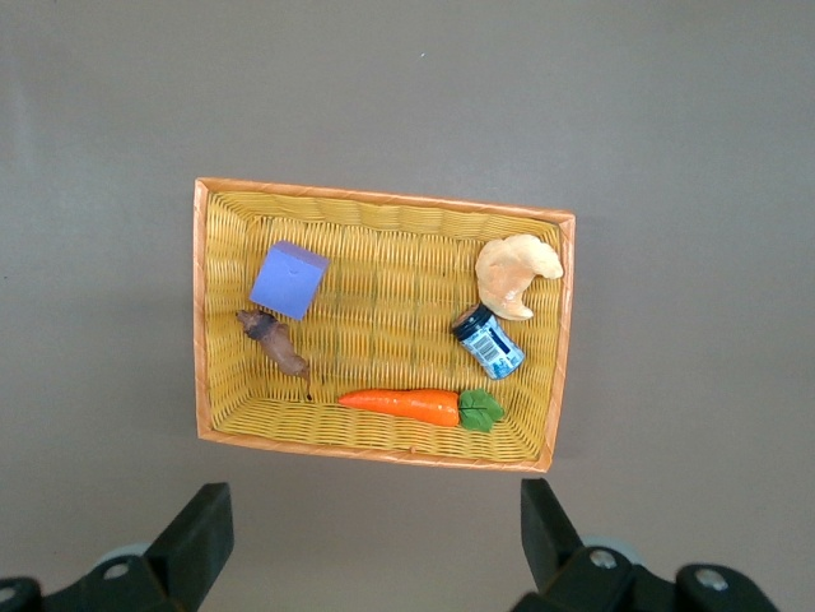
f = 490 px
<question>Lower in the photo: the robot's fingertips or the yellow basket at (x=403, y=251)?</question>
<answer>the robot's fingertips</answer>
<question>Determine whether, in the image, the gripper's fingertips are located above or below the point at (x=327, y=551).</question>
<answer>above</answer>
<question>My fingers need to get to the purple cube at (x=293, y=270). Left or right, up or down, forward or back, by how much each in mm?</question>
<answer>107mm to the left, then 57mm up, then 357mm forward</answer>
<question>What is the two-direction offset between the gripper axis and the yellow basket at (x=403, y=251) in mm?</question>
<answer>6mm to the right, then 77mm up</answer>
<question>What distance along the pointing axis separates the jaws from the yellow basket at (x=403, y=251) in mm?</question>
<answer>415mm</answer>
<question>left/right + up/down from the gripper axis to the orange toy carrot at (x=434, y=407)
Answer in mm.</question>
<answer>42mm to the right, then 99mm down</answer>
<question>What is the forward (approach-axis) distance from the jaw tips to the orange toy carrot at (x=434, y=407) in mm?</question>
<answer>390mm</answer>
